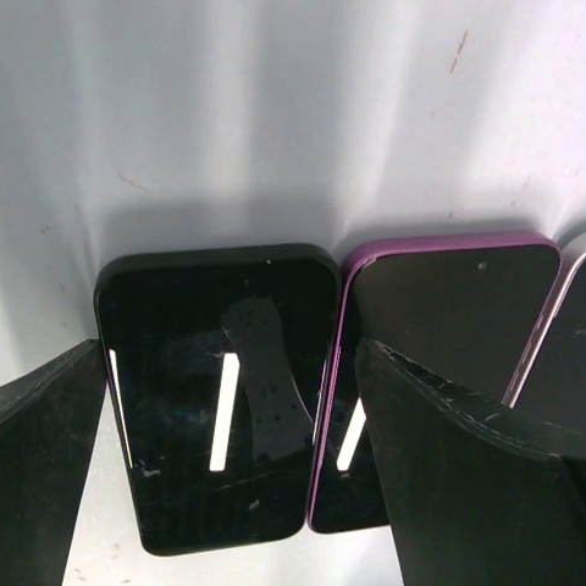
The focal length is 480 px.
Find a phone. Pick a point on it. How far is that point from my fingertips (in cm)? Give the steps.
Where the fingertips would meet: pixel (231, 350), depth ~ 14.9 cm
Phone: pixel (217, 336), depth ~ 15.0 cm
Forward = object depth - fingertip depth = 15.0 - 14.9 = 0.1 cm
Right of the fingertips ~ -0.4 cm
Down from the fingertips ~ -0.4 cm
Straight-line distance = sqrt(forward**2 + right**2 + down**2) = sqrt(0.1**2 + (-0.4)**2 + (-0.4)**2) = 0.6 cm
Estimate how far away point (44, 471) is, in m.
0.101
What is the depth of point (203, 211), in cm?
13.9
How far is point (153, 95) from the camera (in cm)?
12.1
